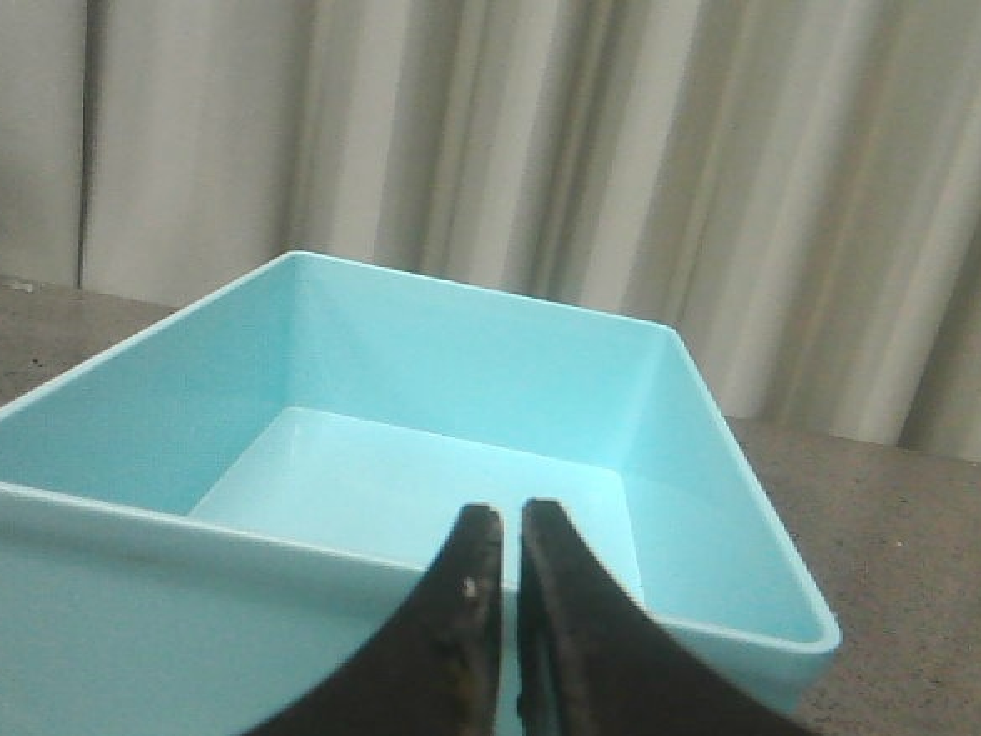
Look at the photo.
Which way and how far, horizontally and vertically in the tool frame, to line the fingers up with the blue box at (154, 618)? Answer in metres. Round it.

Move 0.09 m left and 0.07 m down.

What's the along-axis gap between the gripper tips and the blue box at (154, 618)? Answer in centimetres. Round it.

Roughly 9 cm ahead of the tips.

